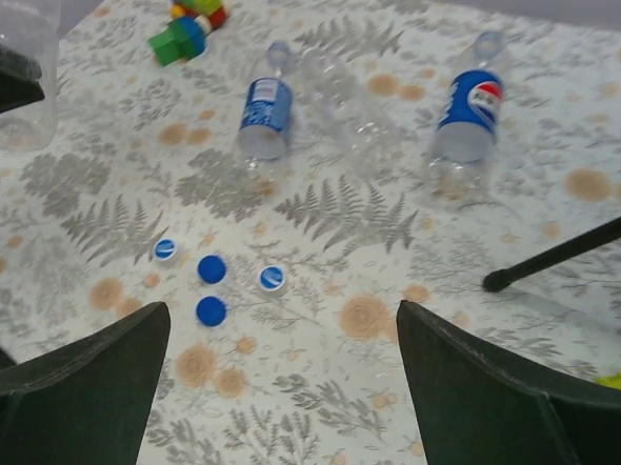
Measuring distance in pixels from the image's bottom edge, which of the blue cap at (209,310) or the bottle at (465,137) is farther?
the bottle
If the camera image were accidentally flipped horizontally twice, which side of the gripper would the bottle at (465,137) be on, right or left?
right
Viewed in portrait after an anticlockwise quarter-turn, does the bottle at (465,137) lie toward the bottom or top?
top
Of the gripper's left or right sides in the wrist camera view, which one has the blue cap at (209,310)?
left
